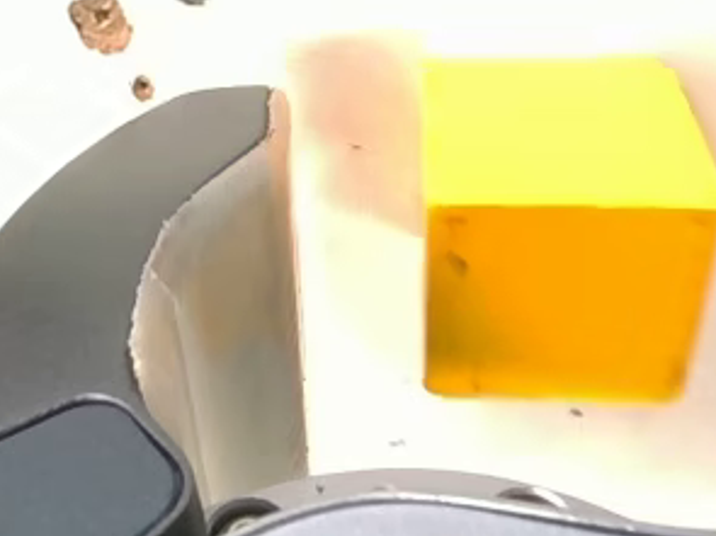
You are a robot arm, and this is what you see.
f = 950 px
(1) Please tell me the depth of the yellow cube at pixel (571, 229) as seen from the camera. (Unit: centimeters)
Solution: 13.3 centimeters
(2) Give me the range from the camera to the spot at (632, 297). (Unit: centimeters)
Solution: 13.9 centimeters
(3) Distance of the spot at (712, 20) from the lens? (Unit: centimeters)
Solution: 15.3 centimeters
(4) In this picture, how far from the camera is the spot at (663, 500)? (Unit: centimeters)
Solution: 23.5 centimeters
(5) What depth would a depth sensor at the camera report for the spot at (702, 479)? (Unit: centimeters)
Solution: 22.8 centimeters
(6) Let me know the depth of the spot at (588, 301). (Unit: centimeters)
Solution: 14.0 centimeters
